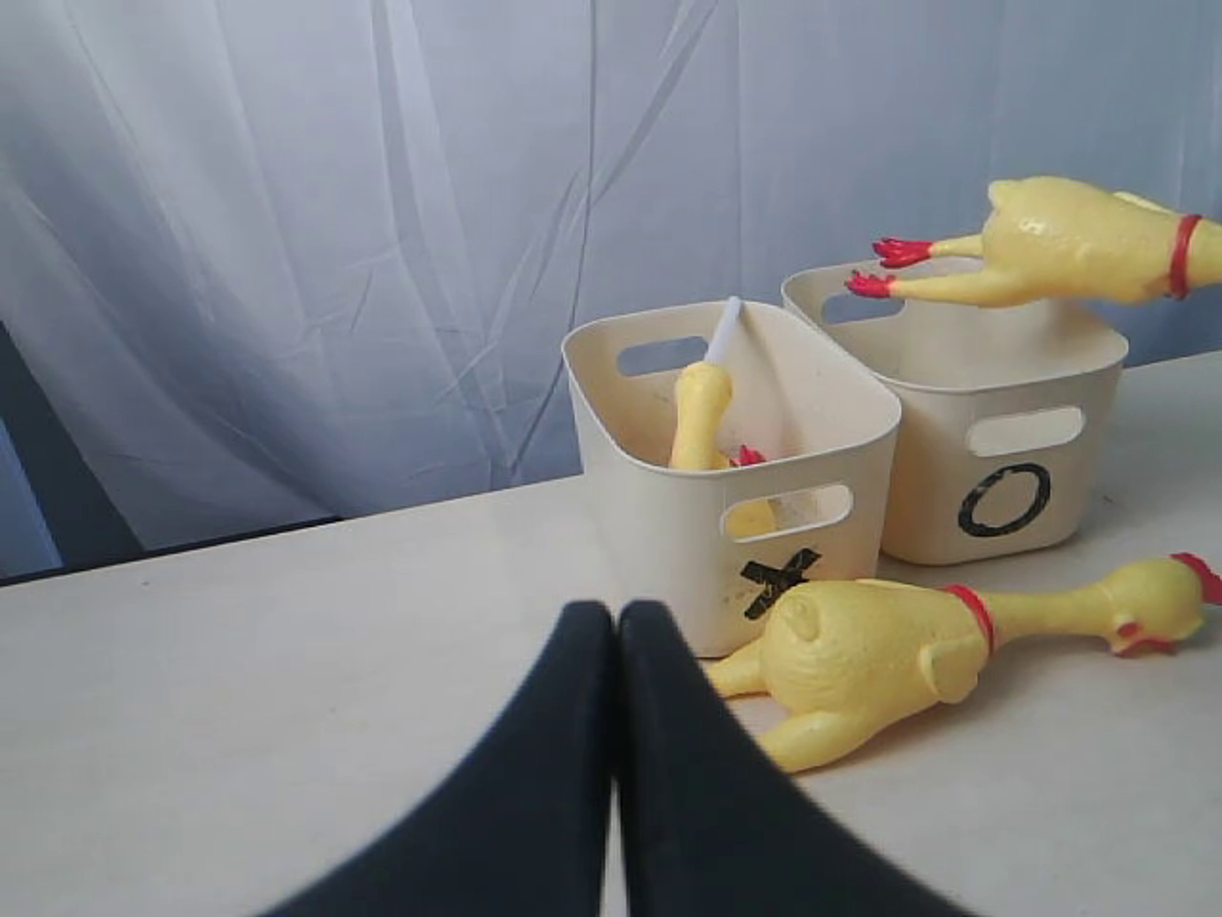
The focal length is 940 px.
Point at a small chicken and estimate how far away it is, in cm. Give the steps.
Pixel: (1058, 237)
Edge pixels: (1031, 178), (1035, 299)
Size in pixels = √((1035 - 1031)² + (299 - 178)²) = 121 px
Real size ≈ 7.4 cm
Depth = focal length · real size / size in pixels = 940 · 7.4 / 121 = 57.5 cm
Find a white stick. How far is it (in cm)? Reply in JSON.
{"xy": [715, 354], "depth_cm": 70.4}
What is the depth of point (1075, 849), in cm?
45.8
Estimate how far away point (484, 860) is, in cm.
6.4
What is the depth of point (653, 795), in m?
0.076
